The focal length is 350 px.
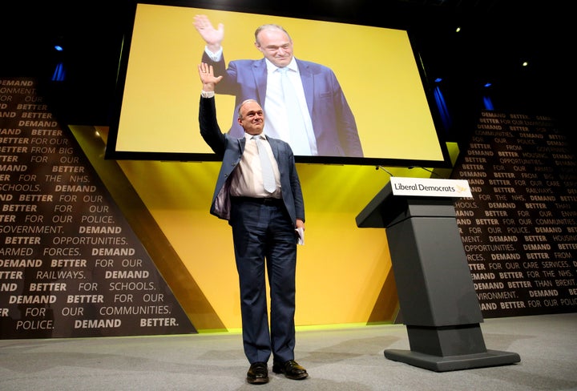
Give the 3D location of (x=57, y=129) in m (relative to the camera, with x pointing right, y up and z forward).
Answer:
(-2.48, 0.71, 3.70)

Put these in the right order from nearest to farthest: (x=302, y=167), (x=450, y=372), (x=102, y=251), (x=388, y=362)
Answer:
1. (x=450, y=372)
2. (x=388, y=362)
3. (x=102, y=251)
4. (x=302, y=167)

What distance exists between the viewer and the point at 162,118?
3285mm

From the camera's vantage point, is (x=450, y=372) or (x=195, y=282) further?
(x=195, y=282)

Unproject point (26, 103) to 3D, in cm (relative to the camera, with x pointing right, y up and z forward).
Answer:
(-289, 101, 380)

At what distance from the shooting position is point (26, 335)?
119 inches

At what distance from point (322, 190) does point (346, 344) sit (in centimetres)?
197

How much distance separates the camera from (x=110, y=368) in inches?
64.3

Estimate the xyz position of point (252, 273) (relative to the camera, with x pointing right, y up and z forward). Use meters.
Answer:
(-0.16, -0.35, 1.54)

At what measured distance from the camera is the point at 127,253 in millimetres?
3342

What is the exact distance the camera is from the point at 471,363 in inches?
53.3

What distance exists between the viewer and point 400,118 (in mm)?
3744

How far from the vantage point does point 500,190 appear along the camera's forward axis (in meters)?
4.32

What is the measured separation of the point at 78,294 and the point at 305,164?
101 inches

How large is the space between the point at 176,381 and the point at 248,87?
2.79m

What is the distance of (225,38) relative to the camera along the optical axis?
12.1 ft

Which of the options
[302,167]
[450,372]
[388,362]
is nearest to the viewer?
[450,372]

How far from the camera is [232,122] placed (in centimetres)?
331

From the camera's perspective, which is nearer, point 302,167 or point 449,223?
point 449,223

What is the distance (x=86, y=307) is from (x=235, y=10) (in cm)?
339

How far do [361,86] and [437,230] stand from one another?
2601 mm

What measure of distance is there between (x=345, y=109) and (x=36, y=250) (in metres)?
3.33

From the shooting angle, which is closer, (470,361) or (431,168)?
(470,361)
